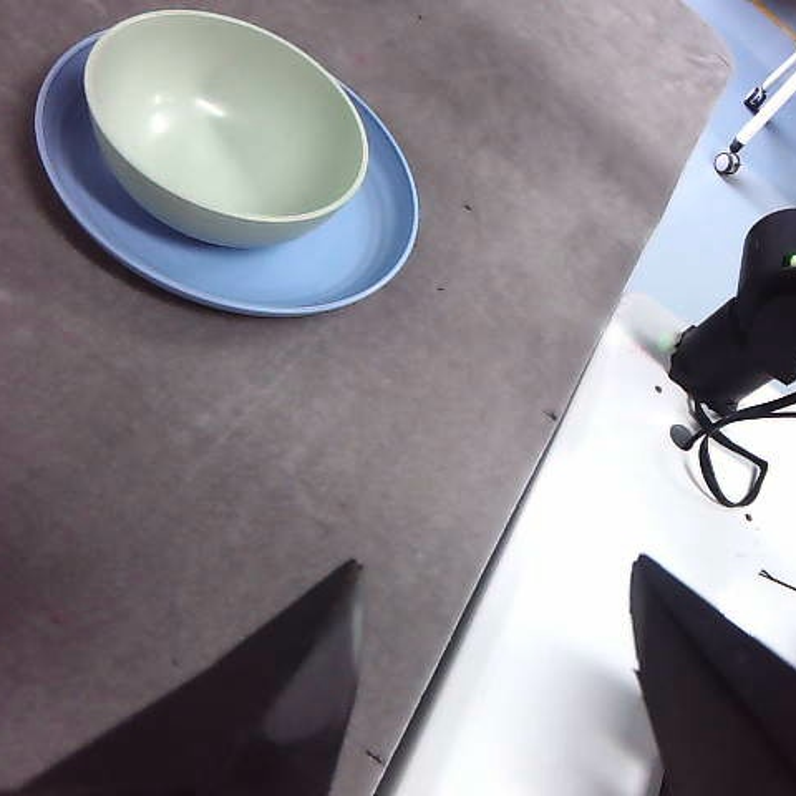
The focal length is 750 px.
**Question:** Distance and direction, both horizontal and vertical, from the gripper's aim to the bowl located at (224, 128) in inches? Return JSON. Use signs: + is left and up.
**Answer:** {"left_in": 6, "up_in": 3}

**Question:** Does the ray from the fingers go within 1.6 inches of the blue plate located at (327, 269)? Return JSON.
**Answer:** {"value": false}

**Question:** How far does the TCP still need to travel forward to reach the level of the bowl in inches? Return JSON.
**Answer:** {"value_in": 15}

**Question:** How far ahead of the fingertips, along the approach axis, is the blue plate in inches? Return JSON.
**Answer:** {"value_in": 13}

